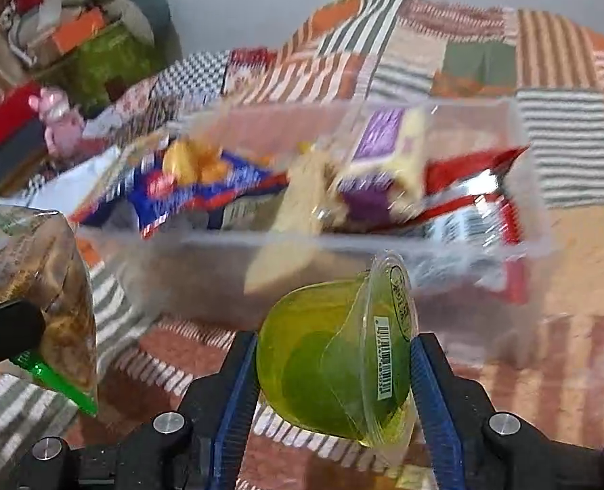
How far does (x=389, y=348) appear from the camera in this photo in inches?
4.23

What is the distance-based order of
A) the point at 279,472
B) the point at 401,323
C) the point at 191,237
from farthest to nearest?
the point at 191,237, the point at 279,472, the point at 401,323

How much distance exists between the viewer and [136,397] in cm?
21.4

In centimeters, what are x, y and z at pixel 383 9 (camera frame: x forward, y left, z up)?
(60.0, -12.8, 38.7)

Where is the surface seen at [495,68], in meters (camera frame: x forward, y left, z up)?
(0.506, -0.269, 0.250)

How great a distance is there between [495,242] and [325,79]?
424 mm

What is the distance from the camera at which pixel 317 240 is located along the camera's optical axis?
172 millimetres

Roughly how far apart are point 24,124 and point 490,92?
1143 mm

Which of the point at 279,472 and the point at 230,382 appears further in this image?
the point at 279,472

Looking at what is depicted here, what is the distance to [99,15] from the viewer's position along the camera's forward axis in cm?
136.4

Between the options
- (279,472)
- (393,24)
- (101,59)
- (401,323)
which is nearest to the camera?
(401,323)

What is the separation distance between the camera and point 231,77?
989mm

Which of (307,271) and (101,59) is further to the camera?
(101,59)

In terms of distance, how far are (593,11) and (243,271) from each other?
5.212 feet

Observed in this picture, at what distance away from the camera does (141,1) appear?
1.41m

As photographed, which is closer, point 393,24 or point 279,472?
point 279,472

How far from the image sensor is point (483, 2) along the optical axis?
1196 mm

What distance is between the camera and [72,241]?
0.15 m

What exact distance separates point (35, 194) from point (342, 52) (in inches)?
27.21

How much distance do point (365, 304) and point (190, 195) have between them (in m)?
0.12

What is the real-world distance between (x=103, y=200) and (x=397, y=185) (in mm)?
155

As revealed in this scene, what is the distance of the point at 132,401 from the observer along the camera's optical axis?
0.699 ft

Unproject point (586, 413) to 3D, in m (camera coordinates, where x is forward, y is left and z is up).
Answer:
(0.152, -0.132, -0.081)
